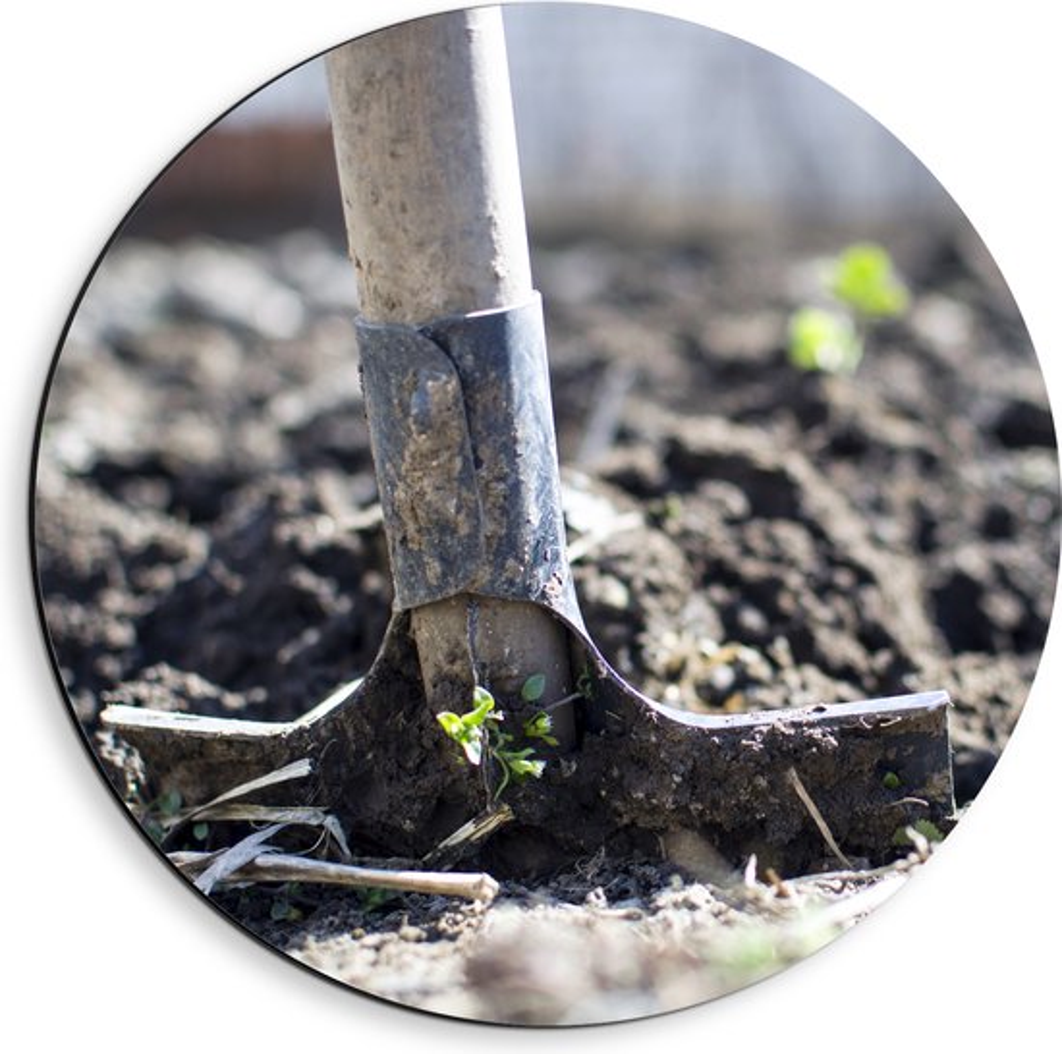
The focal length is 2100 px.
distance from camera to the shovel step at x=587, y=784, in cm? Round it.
approx. 49 cm
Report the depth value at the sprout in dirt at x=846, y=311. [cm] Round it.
approx. 88 cm
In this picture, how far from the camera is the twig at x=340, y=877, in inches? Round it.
approx. 19 in
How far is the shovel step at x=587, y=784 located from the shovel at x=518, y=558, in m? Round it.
approx. 0.06 m
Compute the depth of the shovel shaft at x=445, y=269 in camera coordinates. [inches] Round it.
approx. 18 in
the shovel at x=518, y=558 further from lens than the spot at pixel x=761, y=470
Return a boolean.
false
